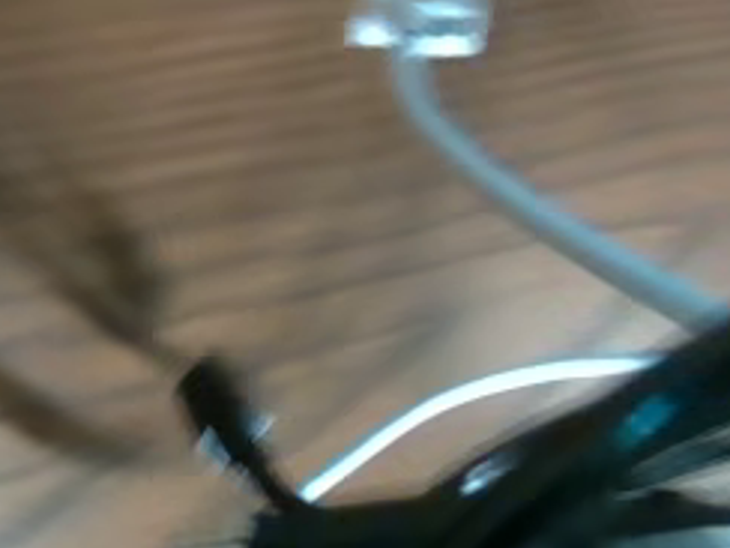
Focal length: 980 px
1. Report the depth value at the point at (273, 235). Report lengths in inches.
Roughly 7.3 inches
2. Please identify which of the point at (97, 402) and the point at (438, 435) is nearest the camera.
The point at (97, 402)
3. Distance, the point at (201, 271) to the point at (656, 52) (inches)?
Roughly 5.5 inches
